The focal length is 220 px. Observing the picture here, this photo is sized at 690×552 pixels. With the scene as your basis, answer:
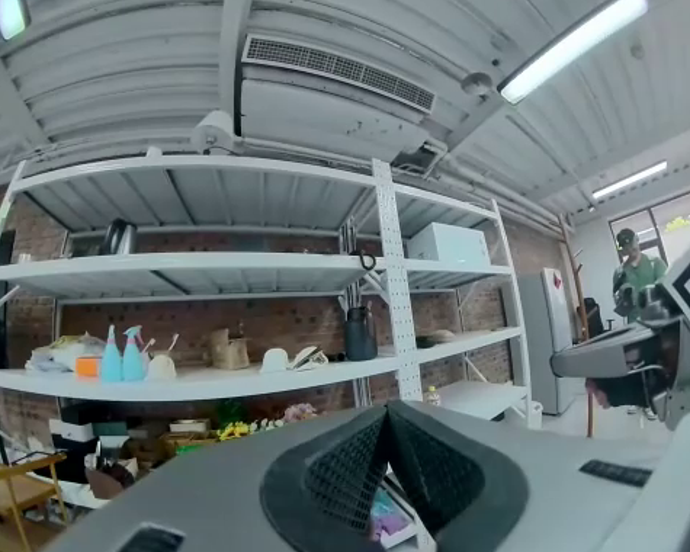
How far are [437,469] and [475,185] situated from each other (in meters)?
2.66

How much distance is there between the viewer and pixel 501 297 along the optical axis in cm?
211.6

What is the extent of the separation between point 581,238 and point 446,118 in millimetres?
4318

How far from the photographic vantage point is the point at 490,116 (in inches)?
53.07

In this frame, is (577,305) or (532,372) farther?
(577,305)

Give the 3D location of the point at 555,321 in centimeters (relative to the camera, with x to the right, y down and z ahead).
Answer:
(201.2, 40.6, 150.5)

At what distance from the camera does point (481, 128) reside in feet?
4.86

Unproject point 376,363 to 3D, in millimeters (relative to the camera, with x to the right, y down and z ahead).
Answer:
(115, 333, 785)

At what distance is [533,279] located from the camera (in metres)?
1.73

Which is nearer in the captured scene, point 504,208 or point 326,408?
point 326,408

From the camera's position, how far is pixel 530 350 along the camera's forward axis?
1.67 metres

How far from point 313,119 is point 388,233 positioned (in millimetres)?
1070

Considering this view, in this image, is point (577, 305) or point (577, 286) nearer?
point (577, 286)

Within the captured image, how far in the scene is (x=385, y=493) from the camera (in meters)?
0.87

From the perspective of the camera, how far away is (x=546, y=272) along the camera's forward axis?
1.65m

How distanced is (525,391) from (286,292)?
169.7cm

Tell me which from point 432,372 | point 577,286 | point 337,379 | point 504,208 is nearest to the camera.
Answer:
point 337,379

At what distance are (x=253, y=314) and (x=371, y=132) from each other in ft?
4.92

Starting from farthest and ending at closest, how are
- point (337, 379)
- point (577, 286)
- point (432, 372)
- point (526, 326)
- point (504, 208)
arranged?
point (504, 208), point (526, 326), point (432, 372), point (577, 286), point (337, 379)

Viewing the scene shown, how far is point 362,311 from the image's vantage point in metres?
0.88

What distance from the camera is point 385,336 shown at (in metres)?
1.56

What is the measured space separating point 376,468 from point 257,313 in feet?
4.45

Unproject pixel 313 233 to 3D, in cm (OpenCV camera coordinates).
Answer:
(-21.9, -29.1, 150.8)
